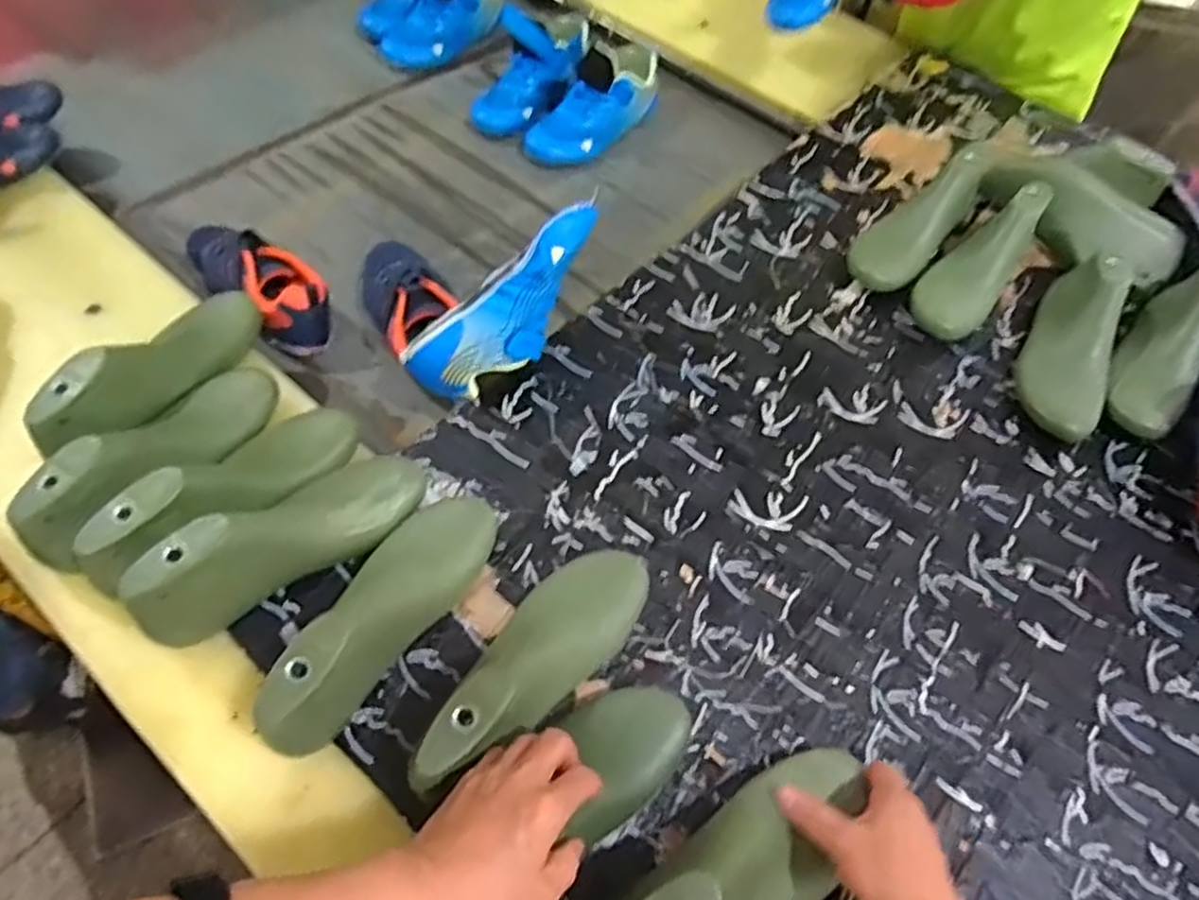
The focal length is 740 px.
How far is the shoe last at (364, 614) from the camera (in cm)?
53.6
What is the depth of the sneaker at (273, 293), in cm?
77.2
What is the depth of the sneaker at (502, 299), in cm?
67.9
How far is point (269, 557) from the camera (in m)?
0.514
